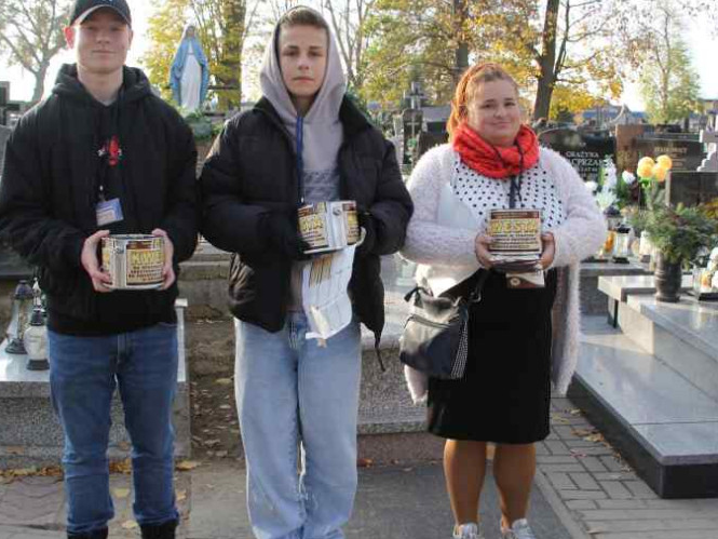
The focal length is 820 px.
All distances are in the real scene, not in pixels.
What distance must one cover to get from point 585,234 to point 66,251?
1.76 m

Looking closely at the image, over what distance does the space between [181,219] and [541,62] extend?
59.7 feet

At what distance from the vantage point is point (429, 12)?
77.4ft

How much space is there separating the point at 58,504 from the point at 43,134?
1.99 meters

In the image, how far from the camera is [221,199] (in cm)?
275

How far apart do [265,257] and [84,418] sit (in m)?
0.81

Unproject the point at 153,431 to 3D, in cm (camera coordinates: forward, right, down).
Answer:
(284, -71, 56)

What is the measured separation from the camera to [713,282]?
17.3ft

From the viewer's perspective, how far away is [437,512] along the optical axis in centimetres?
369

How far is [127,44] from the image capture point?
8.91ft

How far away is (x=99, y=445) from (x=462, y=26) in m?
18.4

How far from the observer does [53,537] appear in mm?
3475

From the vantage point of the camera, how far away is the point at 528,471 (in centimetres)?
314

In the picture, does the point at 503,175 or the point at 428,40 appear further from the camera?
the point at 428,40

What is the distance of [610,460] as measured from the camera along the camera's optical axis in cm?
443

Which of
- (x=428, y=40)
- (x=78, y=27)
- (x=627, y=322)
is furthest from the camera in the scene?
(x=428, y=40)

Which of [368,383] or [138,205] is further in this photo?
[368,383]

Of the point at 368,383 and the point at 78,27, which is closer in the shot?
the point at 78,27

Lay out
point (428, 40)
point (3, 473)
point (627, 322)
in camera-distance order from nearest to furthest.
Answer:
point (3, 473) → point (627, 322) → point (428, 40)

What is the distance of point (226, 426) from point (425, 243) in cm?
248

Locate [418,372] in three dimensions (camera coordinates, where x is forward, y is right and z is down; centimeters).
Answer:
(318, 23, 40)

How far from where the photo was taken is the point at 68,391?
8.88 feet

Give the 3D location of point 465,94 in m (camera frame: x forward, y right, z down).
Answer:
(3.07, 0.40, -0.65)
